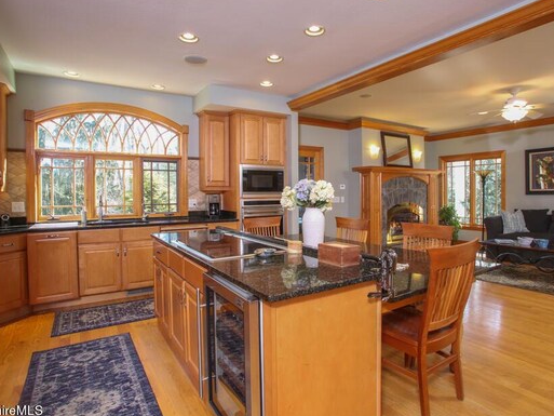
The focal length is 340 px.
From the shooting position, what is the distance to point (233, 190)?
4812mm

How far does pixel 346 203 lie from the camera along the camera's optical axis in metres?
6.65

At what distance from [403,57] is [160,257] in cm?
285

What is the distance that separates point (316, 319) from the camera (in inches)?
57.0

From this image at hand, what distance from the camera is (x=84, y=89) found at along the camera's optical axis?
4440mm

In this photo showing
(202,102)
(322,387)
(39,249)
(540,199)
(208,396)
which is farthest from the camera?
(540,199)

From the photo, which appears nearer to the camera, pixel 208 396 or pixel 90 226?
pixel 208 396

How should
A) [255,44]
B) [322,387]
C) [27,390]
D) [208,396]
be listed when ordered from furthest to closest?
1. [255,44]
2. [27,390]
3. [208,396]
4. [322,387]

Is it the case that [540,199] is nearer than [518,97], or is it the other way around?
[518,97]

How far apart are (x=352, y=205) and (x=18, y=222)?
5.07 meters

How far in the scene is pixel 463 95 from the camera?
4807 millimetres

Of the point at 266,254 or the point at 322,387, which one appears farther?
the point at 266,254

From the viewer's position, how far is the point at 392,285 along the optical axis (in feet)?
5.26

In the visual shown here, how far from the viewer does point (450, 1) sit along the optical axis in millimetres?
2304

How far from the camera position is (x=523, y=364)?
2.42 metres

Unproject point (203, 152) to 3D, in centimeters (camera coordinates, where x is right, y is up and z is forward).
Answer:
(-103, 79, 493)

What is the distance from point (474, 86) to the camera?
4394 millimetres

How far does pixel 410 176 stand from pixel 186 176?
14.8 feet

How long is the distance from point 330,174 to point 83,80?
410cm

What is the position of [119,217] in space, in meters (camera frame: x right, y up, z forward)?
(-2.08, -0.12, 4.72)

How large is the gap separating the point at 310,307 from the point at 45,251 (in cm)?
351

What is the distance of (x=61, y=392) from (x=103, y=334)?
940 millimetres

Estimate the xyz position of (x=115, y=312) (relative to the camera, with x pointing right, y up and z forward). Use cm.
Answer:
(-172, -112, 383)
